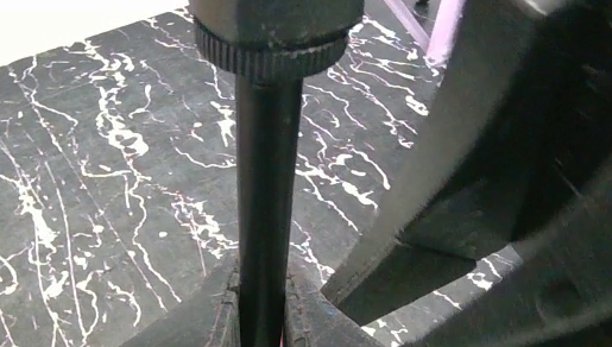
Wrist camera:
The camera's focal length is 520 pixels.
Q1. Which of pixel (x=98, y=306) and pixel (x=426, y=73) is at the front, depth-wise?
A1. pixel (x=98, y=306)

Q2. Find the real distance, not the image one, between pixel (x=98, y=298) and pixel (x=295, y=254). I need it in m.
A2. 0.138

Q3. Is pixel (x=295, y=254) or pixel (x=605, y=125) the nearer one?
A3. pixel (x=605, y=125)

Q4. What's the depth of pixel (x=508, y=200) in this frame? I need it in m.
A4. 0.148

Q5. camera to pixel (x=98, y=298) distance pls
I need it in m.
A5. 0.328

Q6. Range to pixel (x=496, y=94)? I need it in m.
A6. 0.112

